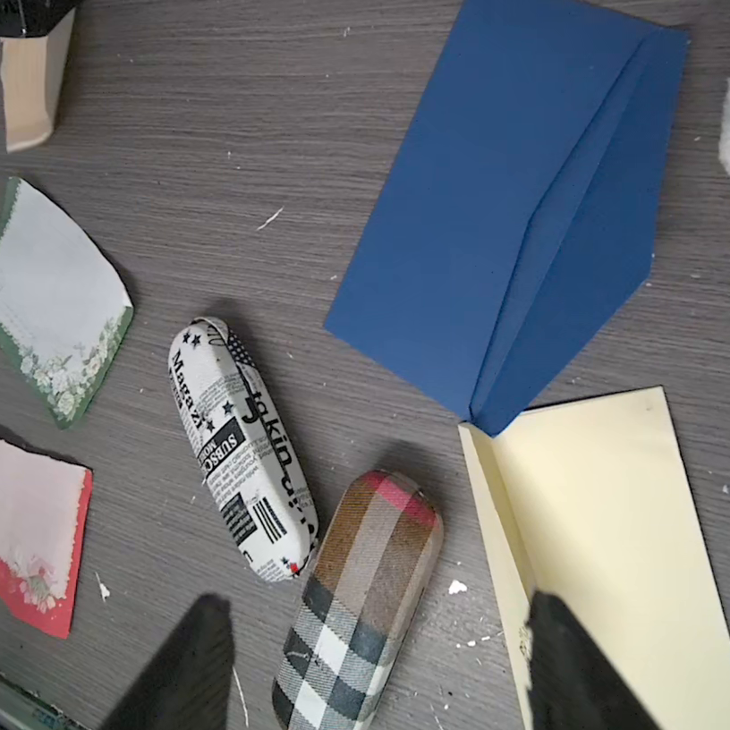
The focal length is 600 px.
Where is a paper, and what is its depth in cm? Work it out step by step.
Position in the image: (502, 258)
Endpoints: (400, 151), (651, 261)
Apparent span = √((651 − 400)² + (261 − 151)²) = 274 px
Actual span ≈ 15.6 cm
Depth = focal length × actual span / apparent span = 600 × 15.6 / 274 = 34.2 cm
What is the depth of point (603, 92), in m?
0.32
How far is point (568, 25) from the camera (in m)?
0.33
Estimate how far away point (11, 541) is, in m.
0.49
